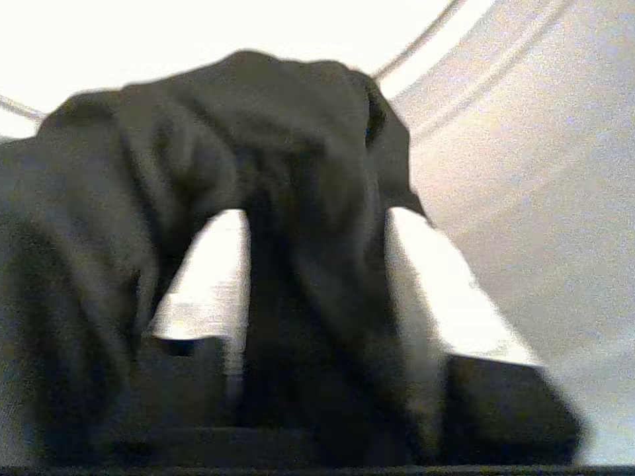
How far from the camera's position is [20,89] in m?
0.39

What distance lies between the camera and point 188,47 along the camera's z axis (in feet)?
1.34

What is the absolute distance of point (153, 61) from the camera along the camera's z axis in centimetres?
40.8

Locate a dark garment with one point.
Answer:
(253, 133)

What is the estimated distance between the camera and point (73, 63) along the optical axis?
0.40 metres

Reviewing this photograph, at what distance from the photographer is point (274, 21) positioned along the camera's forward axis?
41.1cm
